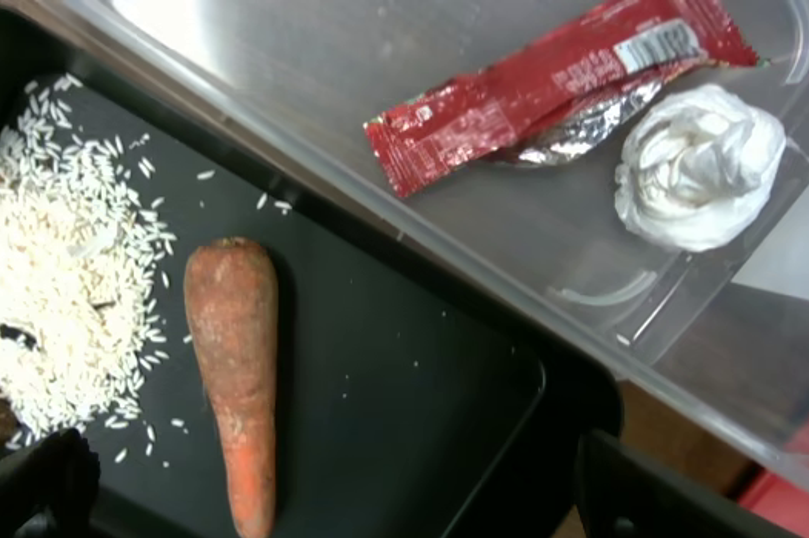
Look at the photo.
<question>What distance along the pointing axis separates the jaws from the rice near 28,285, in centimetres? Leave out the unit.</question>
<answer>10.8</answer>
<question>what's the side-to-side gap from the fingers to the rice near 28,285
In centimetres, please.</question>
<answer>left: 12.4</answer>
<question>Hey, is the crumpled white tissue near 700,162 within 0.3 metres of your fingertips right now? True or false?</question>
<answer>true</answer>
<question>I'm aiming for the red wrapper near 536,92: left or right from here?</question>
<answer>right</answer>
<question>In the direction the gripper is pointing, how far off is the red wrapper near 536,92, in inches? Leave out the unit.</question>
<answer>4.5</answer>
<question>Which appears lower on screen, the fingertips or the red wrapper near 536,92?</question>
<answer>the fingertips</answer>
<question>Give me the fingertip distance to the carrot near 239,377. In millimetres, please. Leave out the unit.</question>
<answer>94</answer>
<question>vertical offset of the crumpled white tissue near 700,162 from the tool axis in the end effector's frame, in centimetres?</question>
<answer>up: 3.6</answer>
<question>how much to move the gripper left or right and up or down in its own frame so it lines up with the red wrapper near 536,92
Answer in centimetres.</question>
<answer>right: 7.1 / up: 5.4</answer>
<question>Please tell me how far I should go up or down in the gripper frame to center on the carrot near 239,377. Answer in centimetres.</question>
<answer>down: 4.1</answer>
